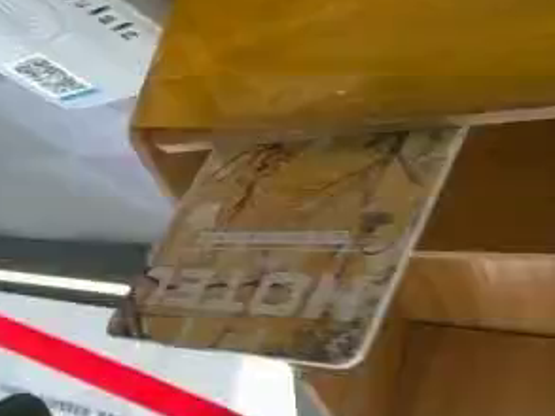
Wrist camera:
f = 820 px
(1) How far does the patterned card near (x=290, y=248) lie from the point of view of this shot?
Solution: 14.1 centimeters
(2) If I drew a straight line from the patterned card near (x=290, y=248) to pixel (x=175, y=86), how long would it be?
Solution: 5.9 centimeters
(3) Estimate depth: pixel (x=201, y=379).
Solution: 340.0 centimeters
